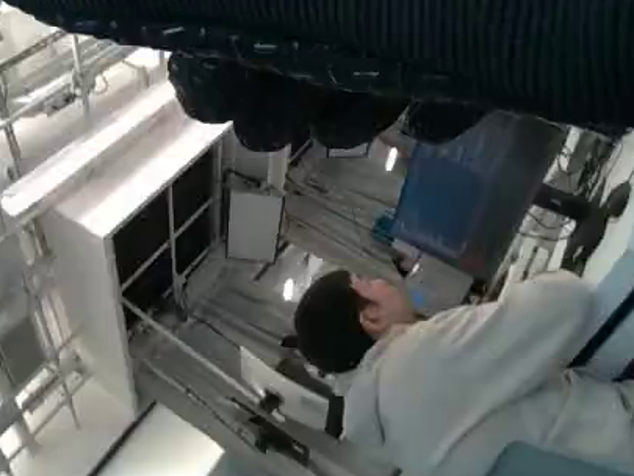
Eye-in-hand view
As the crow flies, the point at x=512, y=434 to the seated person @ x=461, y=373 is 12.2 centimetres.
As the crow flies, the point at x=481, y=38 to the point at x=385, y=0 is 1.1 centimetres.
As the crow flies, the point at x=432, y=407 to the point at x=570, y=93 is 105.4 centimetres.
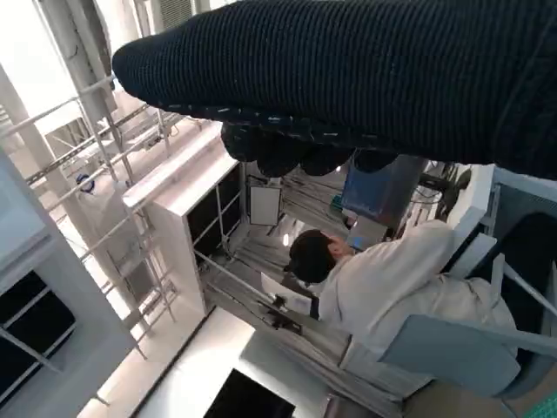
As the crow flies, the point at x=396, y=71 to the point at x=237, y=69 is 3.1 centimetres.
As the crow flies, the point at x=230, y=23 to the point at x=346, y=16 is 2.4 centimetres.
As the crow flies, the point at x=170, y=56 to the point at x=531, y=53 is 6.8 centimetres.
